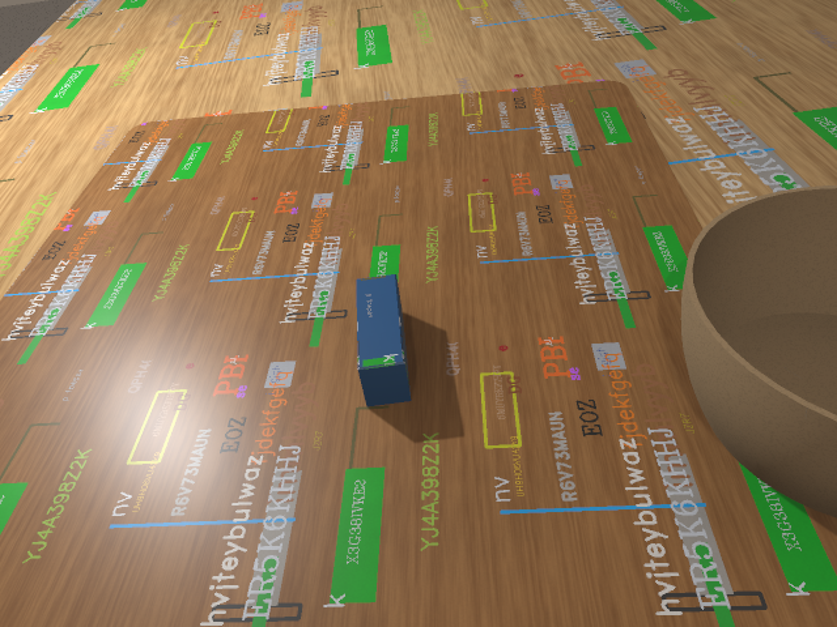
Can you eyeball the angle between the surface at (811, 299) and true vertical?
25°
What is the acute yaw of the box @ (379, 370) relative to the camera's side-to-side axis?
85°
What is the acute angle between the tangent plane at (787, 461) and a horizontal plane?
77°
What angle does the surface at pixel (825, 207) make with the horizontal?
87°
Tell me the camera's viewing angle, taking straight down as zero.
48°
